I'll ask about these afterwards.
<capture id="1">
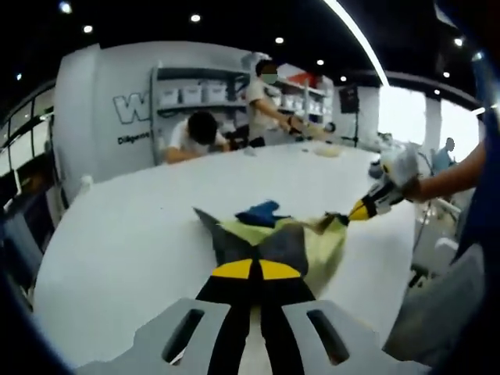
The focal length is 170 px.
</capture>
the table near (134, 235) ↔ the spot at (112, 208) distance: 87 millimeters
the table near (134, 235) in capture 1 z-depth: 169 millimeters
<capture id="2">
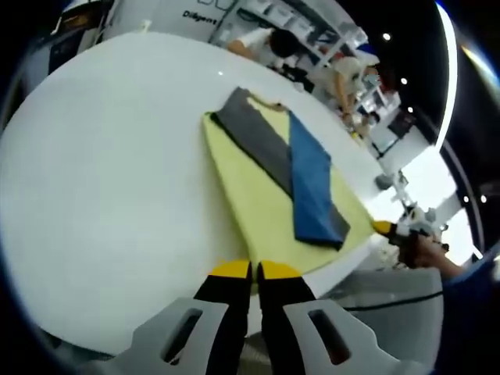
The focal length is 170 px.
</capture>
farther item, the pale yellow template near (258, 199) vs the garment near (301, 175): the garment
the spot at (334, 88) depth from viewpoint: 1221 millimeters
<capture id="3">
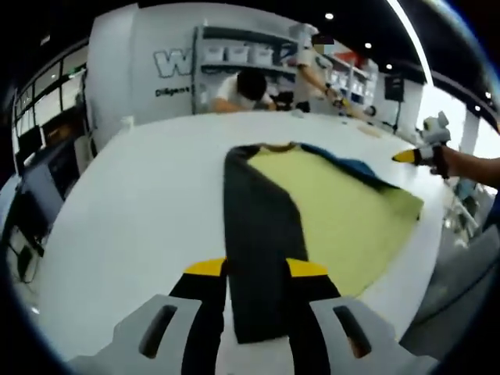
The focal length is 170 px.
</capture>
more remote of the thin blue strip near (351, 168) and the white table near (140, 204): the thin blue strip
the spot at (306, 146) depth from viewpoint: 478 millimeters
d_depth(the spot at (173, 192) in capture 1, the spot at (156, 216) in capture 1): 56 millimeters
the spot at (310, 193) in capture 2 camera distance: 255 millimeters
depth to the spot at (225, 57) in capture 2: 612 millimeters
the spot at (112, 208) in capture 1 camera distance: 198 millimeters
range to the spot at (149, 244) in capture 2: 118 millimeters
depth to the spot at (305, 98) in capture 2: 901 millimeters
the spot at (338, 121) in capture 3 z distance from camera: 1189 millimeters
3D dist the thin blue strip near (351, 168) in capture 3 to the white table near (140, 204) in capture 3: 491 millimeters
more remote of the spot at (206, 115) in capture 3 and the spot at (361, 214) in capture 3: the spot at (206, 115) in capture 3
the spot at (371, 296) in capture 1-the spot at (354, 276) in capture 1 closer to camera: the spot at (371, 296) in capture 1
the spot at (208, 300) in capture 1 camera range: 63 millimeters
